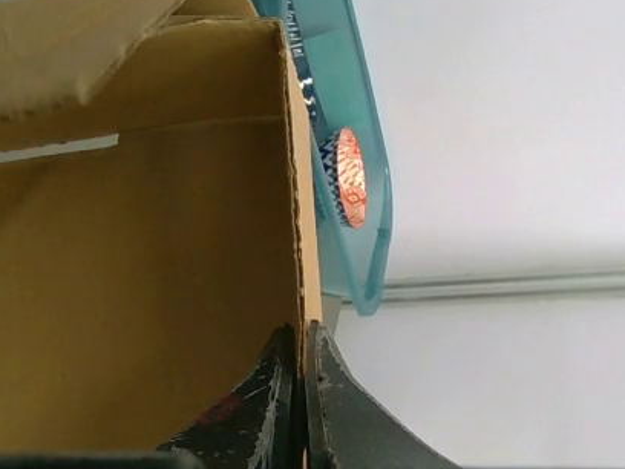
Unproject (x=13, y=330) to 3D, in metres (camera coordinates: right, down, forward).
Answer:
(-0.092, 0.029, 0.183)

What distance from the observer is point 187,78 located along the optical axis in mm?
164

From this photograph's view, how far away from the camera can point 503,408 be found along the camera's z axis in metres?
0.697

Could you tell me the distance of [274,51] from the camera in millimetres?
153

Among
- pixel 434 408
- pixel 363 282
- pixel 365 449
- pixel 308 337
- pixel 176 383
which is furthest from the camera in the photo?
pixel 434 408

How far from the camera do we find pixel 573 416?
0.666 m

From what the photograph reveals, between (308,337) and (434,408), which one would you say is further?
(434,408)

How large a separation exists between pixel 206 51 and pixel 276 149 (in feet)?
0.130

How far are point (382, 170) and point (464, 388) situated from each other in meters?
0.289

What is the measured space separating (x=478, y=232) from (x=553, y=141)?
161mm

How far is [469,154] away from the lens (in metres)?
0.739

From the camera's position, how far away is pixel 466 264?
85.4 cm

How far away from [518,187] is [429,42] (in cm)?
22.1

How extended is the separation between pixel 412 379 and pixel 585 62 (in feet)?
1.385

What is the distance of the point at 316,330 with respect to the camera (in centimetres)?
13.7

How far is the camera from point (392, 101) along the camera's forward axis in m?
0.718

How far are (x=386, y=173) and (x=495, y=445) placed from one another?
13.70 inches

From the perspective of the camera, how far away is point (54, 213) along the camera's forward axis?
18.8 centimetres

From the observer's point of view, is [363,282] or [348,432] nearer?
[348,432]

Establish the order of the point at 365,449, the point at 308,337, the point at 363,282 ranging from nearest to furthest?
the point at 365,449 → the point at 308,337 → the point at 363,282

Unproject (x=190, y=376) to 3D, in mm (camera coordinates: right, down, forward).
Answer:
(-36, 41, 174)

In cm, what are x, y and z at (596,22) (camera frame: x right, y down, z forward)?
(28.9, -21.6, 61.2)
